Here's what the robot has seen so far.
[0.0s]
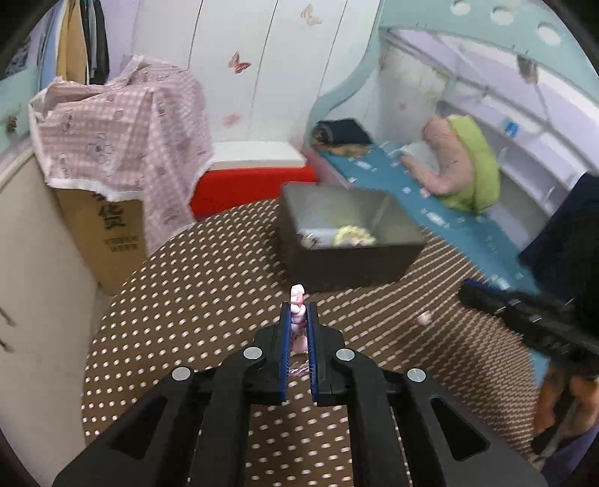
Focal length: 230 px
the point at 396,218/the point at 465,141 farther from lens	The point at 465,141.
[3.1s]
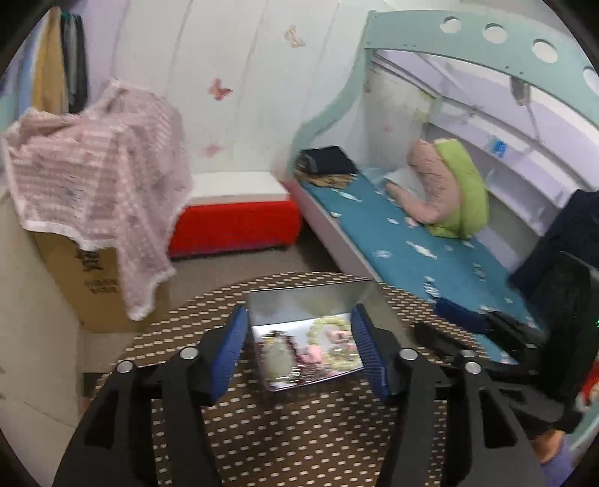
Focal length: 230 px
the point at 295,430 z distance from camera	170 millimeters.
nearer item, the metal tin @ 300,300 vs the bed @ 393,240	The metal tin.
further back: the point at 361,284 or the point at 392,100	The point at 392,100.
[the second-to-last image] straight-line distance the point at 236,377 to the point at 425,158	1610 millimeters.
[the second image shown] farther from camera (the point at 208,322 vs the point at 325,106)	The point at 325,106.
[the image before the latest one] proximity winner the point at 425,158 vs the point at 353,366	The point at 353,366.
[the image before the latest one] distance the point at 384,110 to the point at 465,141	663 millimeters.
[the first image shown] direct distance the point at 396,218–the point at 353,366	236 millimeters.
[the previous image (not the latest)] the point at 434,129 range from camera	1186 millimeters.
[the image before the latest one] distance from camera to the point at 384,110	1424 millimeters.
